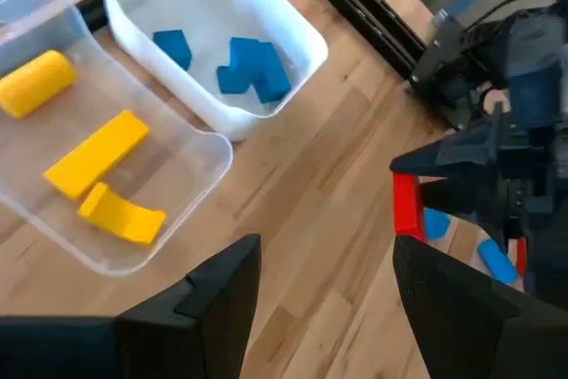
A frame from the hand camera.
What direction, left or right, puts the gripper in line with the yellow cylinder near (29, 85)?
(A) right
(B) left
(B)
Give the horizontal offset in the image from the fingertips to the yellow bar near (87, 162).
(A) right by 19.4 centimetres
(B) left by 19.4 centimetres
(B)
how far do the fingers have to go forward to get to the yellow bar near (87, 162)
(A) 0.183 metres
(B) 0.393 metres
(A)
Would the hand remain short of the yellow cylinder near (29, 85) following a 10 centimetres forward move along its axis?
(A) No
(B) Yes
(B)
